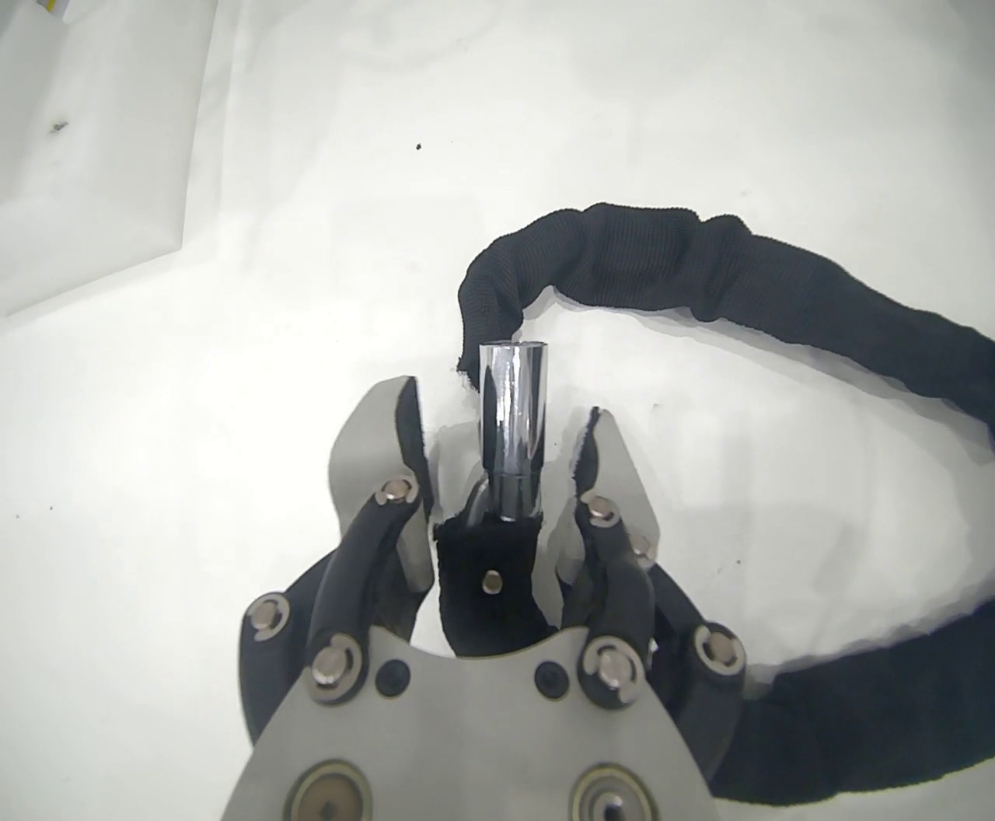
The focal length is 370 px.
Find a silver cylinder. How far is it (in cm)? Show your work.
Position in the image: (513, 368)
Edge pixels: (513, 343), (513, 520)
Size in pixels = 520 - 343 = 177 px
Physical size ≈ 4.8 cm
Distance = focal length · physical size / size in pixels = 370 · 4.8 / 177 = 10.0 cm
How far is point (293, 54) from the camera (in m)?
0.197
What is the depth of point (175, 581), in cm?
14.9
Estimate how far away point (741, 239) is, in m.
0.115
